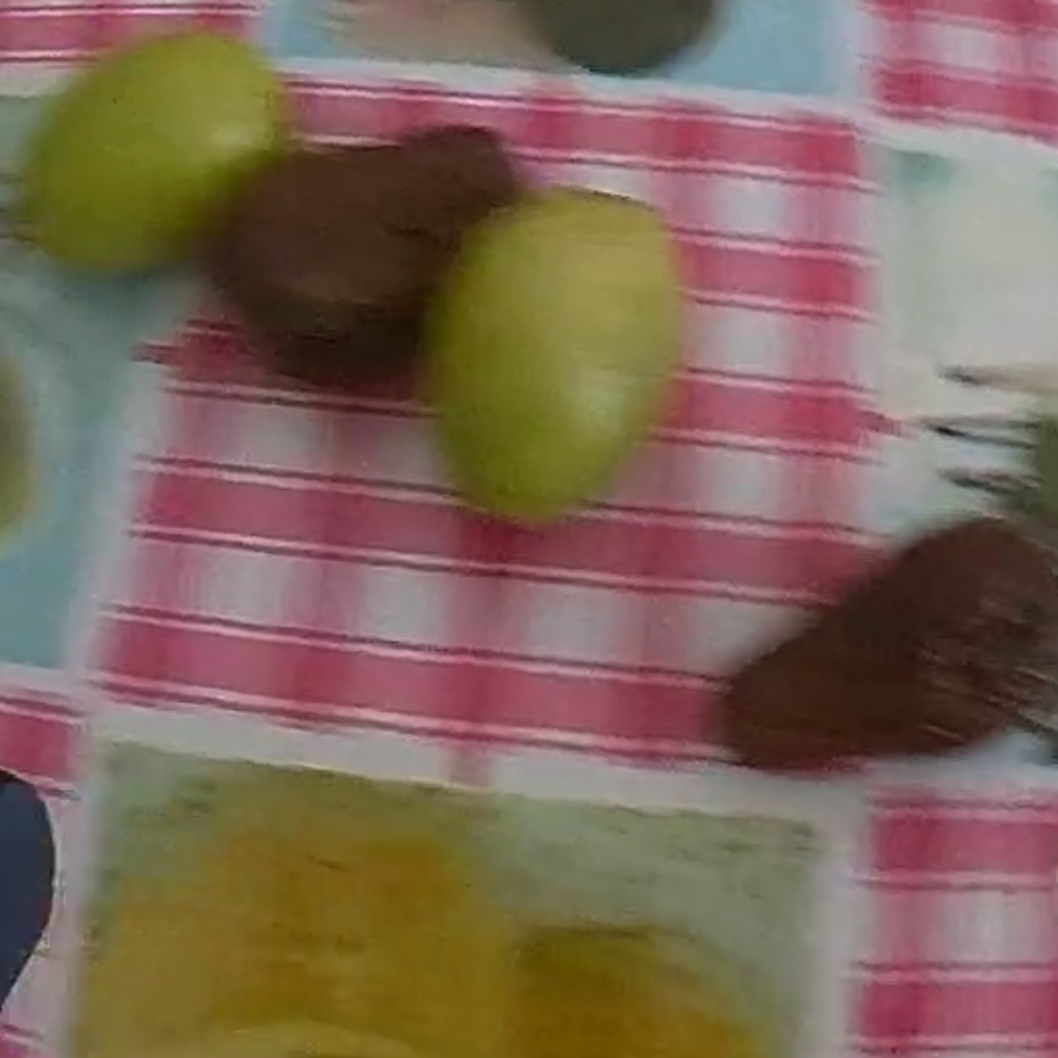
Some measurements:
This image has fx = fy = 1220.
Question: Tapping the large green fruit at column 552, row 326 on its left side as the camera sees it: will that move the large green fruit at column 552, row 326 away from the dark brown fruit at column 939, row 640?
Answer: no

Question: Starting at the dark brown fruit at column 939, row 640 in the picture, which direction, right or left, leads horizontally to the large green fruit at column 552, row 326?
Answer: left

